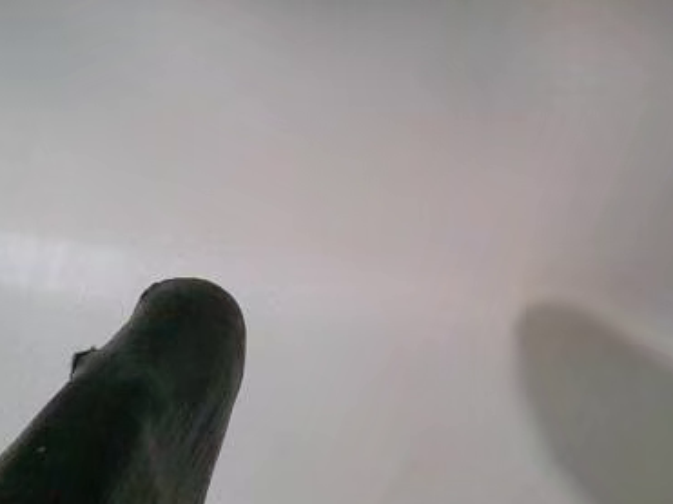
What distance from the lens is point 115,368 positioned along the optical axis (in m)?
0.074

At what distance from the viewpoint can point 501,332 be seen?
14.8cm

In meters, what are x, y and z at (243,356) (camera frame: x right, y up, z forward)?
(-0.013, -0.014, 0.101)

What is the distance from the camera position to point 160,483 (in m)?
0.070

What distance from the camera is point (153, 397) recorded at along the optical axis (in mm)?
73

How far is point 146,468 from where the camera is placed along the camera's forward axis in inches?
2.66

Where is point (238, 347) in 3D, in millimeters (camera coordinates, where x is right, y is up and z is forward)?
(-13, -13, 99)

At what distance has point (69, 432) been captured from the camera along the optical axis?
6.6cm

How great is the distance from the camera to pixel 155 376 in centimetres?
7.5

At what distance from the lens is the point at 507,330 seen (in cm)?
14.8

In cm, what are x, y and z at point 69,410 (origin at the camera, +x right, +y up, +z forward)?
(-2.4, -1.5, 6.8)

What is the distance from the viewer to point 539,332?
0.146 meters
